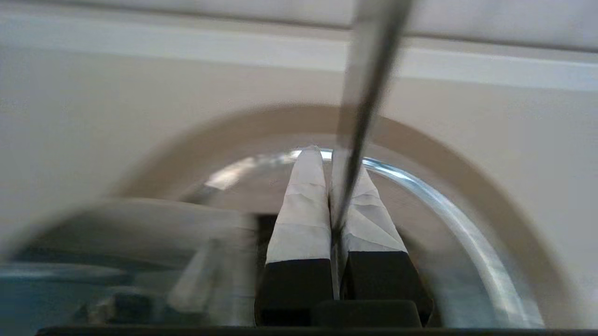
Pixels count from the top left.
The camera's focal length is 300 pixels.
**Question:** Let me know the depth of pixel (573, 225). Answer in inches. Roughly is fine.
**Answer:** Estimated at 9in.

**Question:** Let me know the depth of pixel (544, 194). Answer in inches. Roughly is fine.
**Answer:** Estimated at 9in.

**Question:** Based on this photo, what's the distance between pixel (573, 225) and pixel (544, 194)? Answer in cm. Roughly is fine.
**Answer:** That's roughly 3cm.

